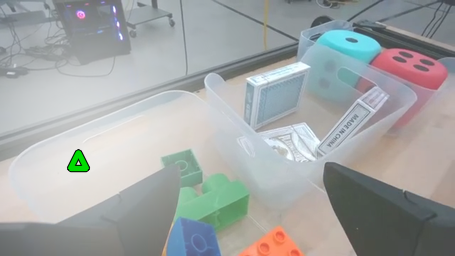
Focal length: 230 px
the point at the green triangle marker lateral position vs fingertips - 17.2 centimetres left
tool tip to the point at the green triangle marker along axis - 12.2 centimetres
